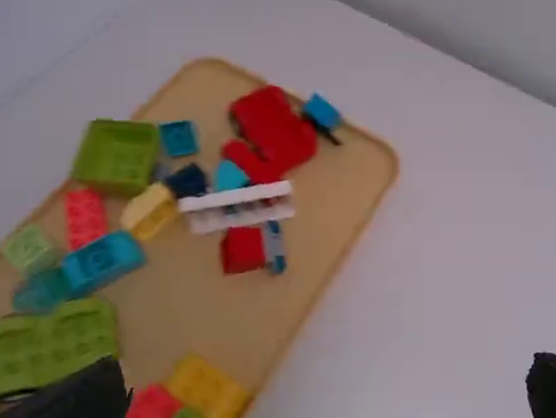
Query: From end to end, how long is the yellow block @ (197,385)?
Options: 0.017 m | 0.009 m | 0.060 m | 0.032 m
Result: 0.060 m
